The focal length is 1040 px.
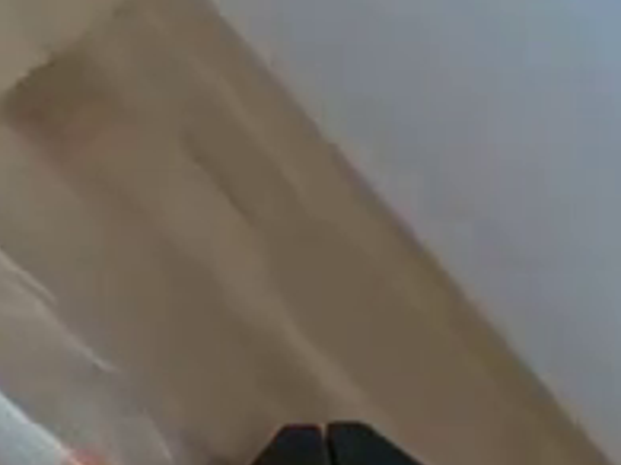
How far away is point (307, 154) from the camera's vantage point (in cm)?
11.7

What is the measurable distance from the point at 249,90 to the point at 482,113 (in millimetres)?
28

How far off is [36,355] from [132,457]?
0.048ft

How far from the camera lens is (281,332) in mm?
113

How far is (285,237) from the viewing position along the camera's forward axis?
0.376 ft

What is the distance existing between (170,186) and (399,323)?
3.0 centimetres

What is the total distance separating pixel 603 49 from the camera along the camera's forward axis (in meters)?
0.128

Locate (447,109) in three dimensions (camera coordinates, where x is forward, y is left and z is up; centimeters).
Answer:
(12.2, -1.6, 1.4)

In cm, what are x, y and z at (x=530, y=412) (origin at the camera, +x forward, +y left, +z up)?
(11.9, -2.5, -2.1)

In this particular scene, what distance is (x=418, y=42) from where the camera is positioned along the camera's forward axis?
4.82 inches

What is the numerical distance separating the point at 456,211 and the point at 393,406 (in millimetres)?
24

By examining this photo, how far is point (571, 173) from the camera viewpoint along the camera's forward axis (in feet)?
0.408

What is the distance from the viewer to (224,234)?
113 millimetres

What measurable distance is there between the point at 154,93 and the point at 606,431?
65mm

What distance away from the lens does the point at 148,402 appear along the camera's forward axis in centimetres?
10.7

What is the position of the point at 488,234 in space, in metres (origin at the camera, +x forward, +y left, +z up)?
(0.121, -0.020, 0.000)

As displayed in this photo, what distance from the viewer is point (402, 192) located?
4.68 inches

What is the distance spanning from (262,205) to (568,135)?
3.8cm
